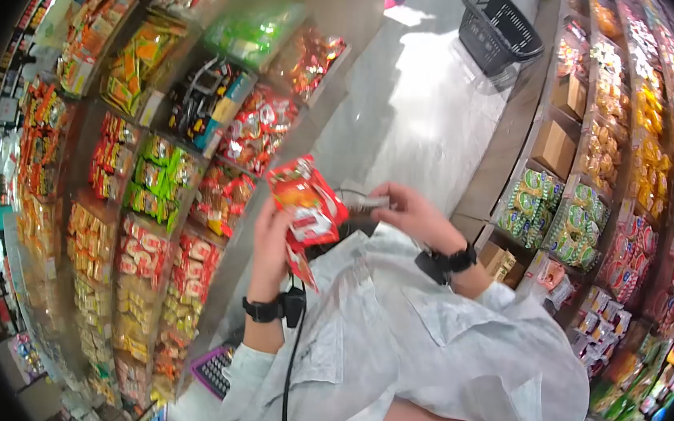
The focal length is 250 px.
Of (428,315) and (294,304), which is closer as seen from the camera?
(428,315)

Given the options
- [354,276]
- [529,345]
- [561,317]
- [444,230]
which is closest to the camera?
[529,345]

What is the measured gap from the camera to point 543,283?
555 mm

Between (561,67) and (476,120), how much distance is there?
2.296ft

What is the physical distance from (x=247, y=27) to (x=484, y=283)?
92.1 centimetres

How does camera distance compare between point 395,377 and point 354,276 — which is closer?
point 395,377

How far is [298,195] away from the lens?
348 mm

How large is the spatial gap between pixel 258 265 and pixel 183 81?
0.657 metres

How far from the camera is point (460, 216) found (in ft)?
4.262

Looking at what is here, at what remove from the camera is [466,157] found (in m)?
1.375

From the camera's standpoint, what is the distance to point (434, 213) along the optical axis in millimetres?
366

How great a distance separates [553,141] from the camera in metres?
0.694

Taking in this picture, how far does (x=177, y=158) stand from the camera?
639mm

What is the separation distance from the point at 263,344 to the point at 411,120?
137.5 centimetres

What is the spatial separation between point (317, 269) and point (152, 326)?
872 mm

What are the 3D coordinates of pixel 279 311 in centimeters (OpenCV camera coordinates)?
(-9.5, 16.4, 37.4)

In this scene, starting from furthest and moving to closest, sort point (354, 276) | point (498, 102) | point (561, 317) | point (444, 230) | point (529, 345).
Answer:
point (498, 102), point (561, 317), point (354, 276), point (444, 230), point (529, 345)

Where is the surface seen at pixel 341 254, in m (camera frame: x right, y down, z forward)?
(0.010, 0.093, 0.517)

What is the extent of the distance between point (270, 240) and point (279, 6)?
0.735m

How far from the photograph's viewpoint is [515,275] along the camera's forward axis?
0.736 meters

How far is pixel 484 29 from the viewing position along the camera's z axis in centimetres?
95.4

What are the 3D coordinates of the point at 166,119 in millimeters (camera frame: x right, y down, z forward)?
(-556, -291, 625)
